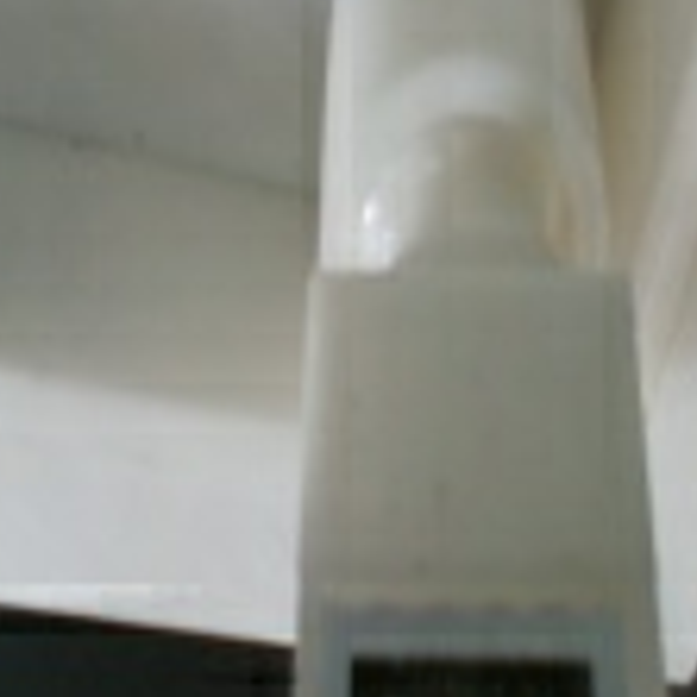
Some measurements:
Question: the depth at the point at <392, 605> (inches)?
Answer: 3.3 in.

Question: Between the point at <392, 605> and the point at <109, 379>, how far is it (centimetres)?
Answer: 5.3 cm.

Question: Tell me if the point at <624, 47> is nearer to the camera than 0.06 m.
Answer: No.

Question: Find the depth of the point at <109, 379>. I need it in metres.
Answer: 0.124 m.

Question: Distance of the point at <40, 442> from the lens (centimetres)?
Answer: 12.8 cm.

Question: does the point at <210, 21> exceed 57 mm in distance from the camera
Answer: Yes.

